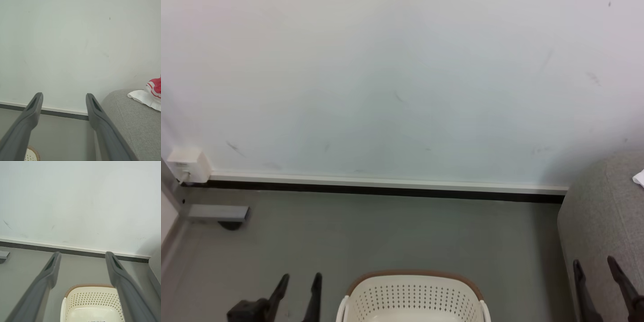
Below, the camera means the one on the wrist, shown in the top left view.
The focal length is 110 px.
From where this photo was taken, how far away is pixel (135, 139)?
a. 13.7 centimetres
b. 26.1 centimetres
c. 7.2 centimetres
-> b. 26.1 centimetres
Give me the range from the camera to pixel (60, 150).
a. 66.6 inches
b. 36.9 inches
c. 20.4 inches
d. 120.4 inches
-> c. 20.4 inches
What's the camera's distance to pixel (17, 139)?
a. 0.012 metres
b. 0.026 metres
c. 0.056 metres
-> c. 0.056 metres
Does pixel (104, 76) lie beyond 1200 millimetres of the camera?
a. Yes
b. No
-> b. No
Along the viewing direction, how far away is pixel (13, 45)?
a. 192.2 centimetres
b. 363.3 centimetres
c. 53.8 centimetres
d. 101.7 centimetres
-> c. 53.8 centimetres
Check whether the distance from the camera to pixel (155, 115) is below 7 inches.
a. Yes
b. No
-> b. No
